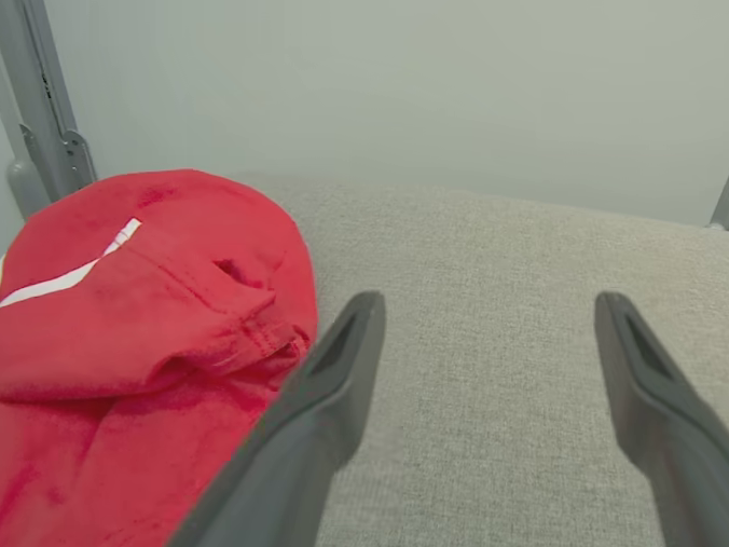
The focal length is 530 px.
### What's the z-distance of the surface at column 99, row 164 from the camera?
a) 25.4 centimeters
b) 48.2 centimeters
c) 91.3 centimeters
c

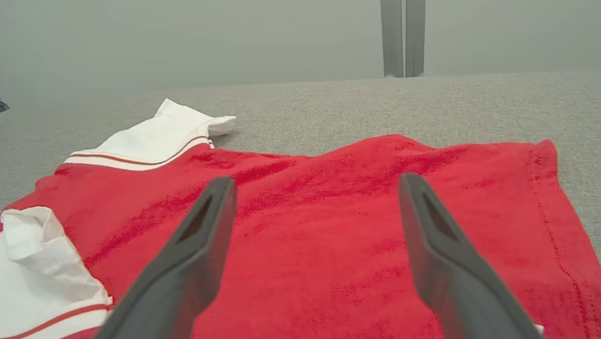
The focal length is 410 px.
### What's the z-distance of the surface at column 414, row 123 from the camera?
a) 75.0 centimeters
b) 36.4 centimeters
b

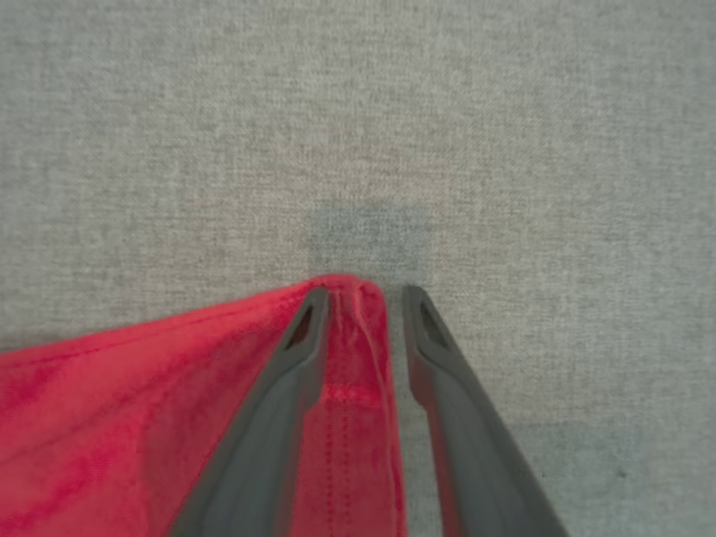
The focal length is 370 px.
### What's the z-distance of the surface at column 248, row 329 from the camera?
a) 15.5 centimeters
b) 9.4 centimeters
b

